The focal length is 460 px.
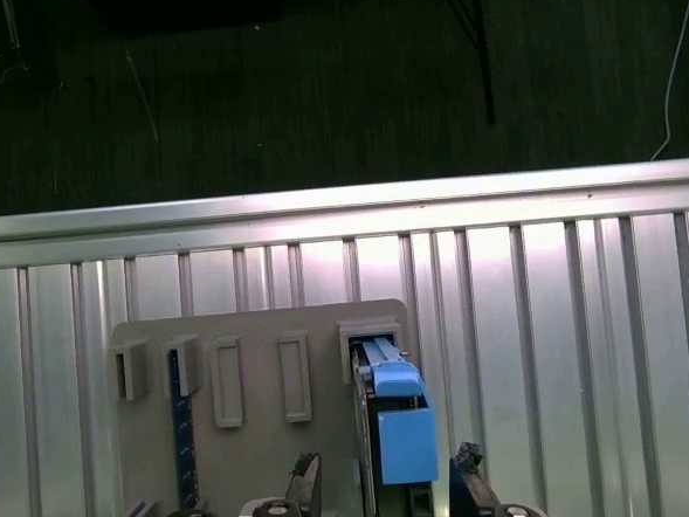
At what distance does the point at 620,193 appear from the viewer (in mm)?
329

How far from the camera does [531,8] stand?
1137 mm

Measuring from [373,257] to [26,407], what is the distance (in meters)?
0.266

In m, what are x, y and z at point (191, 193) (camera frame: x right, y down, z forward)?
(-0.372, -0.158, 1.120)

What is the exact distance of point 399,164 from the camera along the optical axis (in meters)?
1.117

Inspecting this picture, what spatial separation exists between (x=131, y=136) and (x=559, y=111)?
1.048 m

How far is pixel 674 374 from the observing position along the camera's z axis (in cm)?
32.4

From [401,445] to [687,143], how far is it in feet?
4.289

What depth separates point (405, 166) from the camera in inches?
43.97

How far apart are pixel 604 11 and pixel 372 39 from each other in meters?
0.581

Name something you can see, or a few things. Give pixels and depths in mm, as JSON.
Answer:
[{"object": "disk", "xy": [394, 424], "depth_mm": 172}]

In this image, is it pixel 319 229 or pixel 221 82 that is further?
pixel 221 82

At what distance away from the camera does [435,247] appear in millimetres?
329

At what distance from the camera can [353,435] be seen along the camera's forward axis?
314 millimetres

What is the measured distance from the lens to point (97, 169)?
44.25 inches

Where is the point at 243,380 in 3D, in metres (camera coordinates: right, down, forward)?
(-0.069, 0.083, 0.315)

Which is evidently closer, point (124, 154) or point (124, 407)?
point (124, 407)
